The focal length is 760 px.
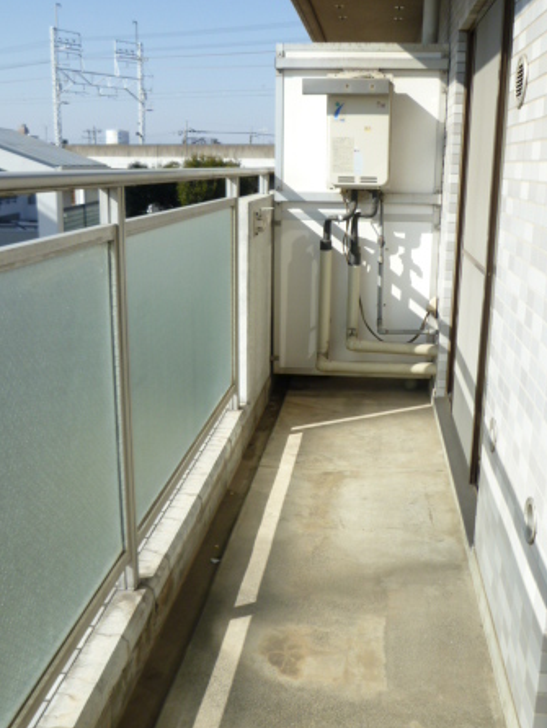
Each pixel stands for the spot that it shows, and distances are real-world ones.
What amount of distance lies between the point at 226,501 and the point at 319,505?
1.48 ft

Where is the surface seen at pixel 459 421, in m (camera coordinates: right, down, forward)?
(1.05, 0.33, 4.21)

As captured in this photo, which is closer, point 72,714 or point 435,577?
point 72,714

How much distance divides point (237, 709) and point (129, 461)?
31.7 inches

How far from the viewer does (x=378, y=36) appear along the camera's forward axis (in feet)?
38.4

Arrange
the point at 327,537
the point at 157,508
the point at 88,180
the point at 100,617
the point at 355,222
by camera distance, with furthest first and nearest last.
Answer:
1. the point at 355,222
2. the point at 327,537
3. the point at 157,508
4. the point at 100,617
5. the point at 88,180

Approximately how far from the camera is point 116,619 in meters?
2.31

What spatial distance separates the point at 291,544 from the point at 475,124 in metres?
2.42

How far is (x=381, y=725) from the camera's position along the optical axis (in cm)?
219

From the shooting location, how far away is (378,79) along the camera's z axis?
484 cm

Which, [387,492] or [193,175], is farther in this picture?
[387,492]

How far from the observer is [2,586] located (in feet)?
5.31

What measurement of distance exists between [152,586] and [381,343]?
123 inches

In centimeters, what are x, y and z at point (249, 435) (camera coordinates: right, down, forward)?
(-14, 42, 445)

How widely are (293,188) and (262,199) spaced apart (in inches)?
24.6

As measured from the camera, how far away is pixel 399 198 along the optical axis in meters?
5.14

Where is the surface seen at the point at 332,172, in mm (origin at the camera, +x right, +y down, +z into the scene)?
(388, -1264, 4946)

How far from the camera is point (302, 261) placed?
5352mm

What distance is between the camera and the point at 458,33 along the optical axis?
447 cm

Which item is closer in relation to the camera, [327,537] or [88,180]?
[88,180]

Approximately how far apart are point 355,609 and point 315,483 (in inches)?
45.5

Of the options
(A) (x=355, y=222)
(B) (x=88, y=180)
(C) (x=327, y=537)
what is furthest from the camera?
(A) (x=355, y=222)

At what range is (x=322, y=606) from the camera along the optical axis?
9.20 ft
